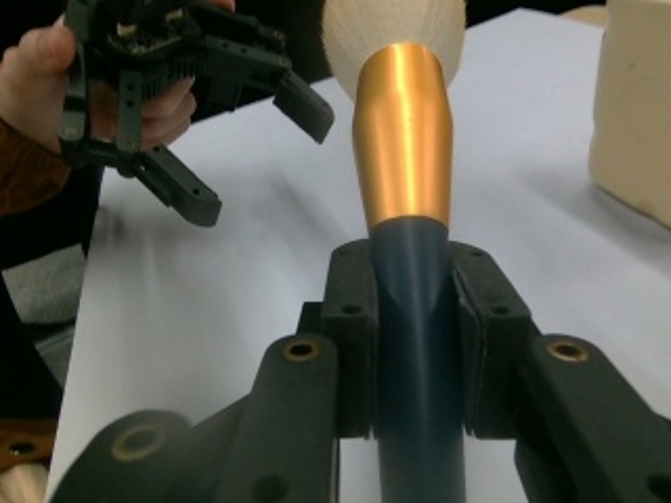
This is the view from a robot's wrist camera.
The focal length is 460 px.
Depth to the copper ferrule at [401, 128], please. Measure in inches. 3.4
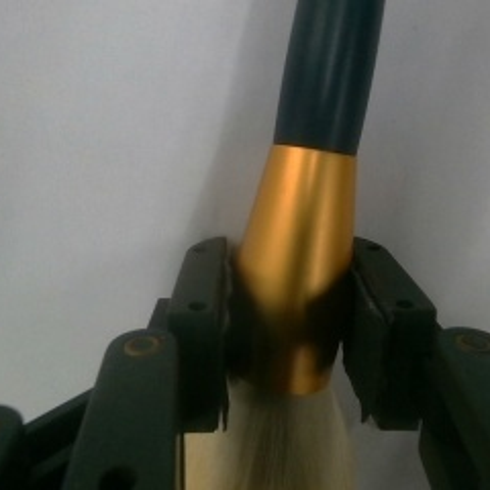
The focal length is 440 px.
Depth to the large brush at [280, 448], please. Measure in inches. 2.9
